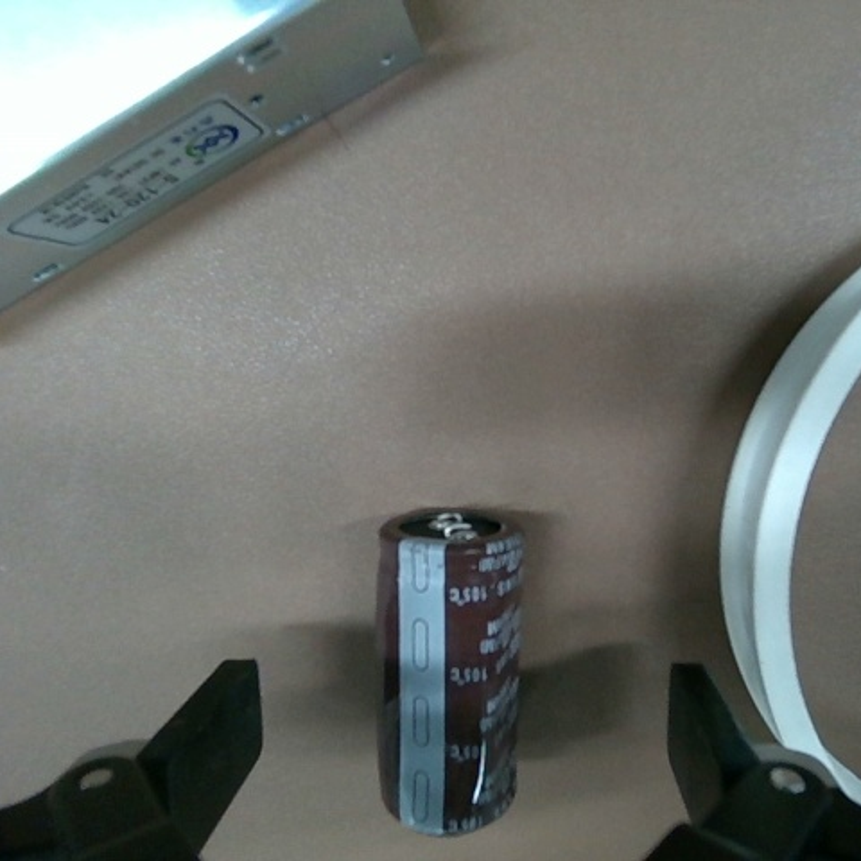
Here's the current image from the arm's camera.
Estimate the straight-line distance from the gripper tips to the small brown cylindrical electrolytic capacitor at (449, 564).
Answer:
50 millimetres
